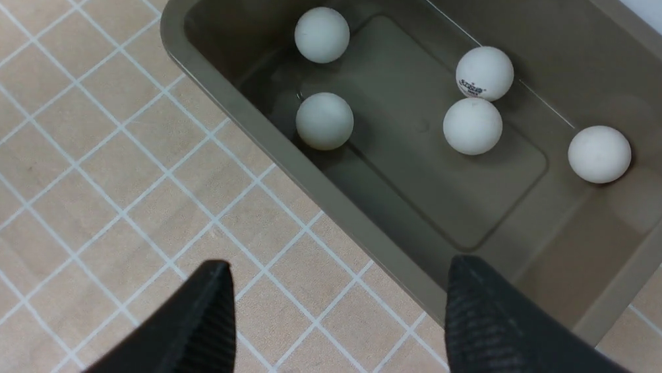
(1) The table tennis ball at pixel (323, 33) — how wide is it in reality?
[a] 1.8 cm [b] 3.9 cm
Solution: b
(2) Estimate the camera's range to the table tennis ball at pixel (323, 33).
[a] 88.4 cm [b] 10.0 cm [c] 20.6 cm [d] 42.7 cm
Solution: d
